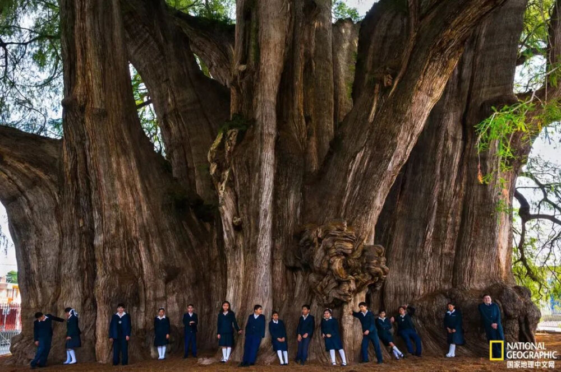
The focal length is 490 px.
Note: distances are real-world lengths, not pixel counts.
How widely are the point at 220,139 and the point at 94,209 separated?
2342 millimetres

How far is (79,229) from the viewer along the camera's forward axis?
8062 millimetres

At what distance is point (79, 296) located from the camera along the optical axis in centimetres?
785

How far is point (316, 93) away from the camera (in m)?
8.70

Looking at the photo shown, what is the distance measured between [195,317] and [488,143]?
511cm

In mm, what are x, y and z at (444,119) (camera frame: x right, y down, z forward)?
(2720, -1111, 8203)

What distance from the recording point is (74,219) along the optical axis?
810 centimetres

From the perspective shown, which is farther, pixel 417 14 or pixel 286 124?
pixel 286 124

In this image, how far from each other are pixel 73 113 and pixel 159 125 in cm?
202

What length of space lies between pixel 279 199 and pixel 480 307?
3.32 metres

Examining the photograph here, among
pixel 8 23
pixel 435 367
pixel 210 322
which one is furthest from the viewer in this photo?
pixel 8 23

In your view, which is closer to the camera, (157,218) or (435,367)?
(435,367)

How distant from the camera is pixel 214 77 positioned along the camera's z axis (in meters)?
11.1

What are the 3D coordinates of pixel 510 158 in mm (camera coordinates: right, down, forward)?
(3763, -454, 8086)

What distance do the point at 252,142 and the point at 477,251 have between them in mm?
3940

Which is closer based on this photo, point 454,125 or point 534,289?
point 454,125

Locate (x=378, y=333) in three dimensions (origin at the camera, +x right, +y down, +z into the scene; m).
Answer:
(1.44, 2.16, 7.25)

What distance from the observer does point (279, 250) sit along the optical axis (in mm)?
7375

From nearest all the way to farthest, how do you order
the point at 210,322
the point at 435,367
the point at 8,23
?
1. the point at 435,367
2. the point at 210,322
3. the point at 8,23

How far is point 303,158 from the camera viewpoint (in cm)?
796

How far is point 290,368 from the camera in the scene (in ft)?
20.5

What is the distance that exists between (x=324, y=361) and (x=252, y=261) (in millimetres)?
1666

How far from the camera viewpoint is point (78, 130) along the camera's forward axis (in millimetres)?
7859
